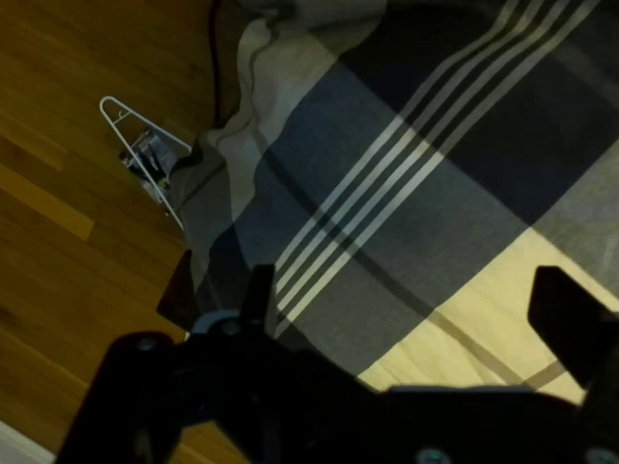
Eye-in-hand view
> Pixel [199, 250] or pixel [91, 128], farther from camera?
pixel [91, 128]
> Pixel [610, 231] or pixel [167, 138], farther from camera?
pixel [167, 138]
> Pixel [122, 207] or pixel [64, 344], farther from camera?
pixel [64, 344]
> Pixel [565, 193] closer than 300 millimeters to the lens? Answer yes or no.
Yes.
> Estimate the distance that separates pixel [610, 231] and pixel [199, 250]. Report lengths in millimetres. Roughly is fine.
325
